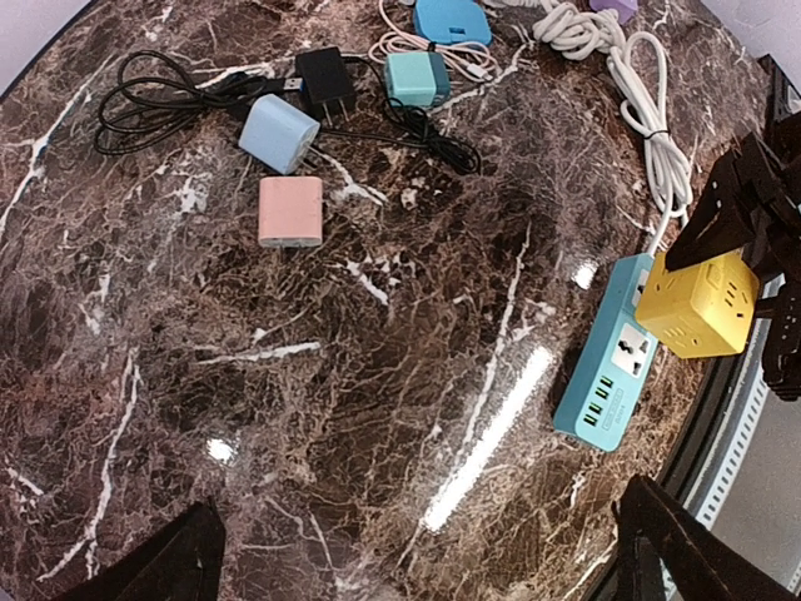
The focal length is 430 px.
If a printed copy of the photo were rotated by 180 degrees twice, where would the yellow cube adapter at (x=696, y=307) be, right or left?
right

If the teal power strip were nudged away from the picture's centre line, which way would it travel, left or right?
right

Which of the black adapter at (x=327, y=93) or the teal power strip would come nearer the other if slid leftward in the camera's view?
the teal power strip

Reading across the image the way English is read, which one comes earlier, the black adapter at (x=327, y=93) or the yellow cube adapter at (x=696, y=307)?
the black adapter

